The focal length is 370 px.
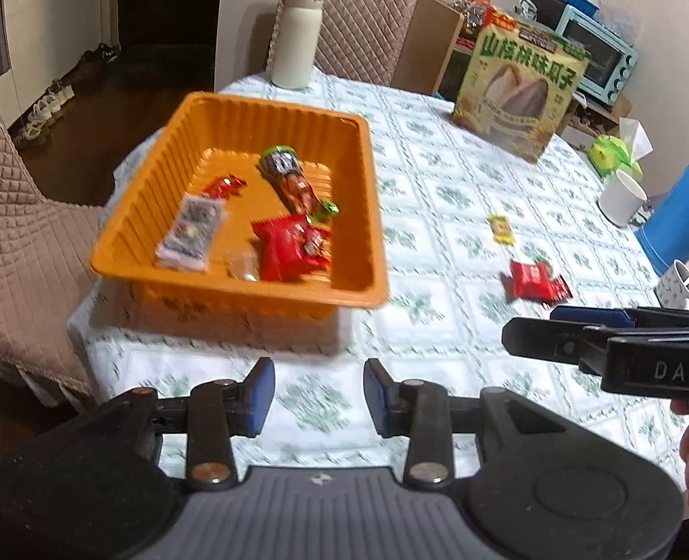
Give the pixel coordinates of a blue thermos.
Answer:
(685, 198)

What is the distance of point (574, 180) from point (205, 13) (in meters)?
2.76

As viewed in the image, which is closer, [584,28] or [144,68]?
[584,28]

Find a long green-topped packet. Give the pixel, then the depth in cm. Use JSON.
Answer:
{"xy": [291, 184], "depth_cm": 36.9}

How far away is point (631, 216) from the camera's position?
0.55 m

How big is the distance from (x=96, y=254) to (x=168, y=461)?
0.15m

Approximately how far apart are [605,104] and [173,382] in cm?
174.3

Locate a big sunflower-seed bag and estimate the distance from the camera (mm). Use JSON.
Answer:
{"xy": [522, 94], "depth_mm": 524}

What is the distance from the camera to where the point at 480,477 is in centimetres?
5.7

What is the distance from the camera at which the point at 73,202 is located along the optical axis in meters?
1.22

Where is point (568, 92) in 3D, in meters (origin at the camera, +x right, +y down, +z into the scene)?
(0.387, -0.313, 0.489)

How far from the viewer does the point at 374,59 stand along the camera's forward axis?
110.0 cm

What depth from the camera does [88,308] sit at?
271 millimetres

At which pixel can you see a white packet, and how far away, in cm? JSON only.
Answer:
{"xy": [190, 231], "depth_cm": 30.1}

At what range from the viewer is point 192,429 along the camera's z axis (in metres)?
0.07

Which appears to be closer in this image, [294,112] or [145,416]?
[145,416]

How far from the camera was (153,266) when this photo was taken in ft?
0.95

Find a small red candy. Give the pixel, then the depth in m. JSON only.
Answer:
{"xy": [226, 187], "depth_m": 0.354}

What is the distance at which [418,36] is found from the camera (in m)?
1.13

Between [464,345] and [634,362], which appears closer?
[634,362]

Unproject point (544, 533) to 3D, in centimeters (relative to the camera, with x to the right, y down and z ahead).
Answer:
(3.1, 3.9, 4.1)

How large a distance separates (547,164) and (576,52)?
0.25m

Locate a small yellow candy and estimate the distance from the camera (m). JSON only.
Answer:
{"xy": [501, 229], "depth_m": 0.434}
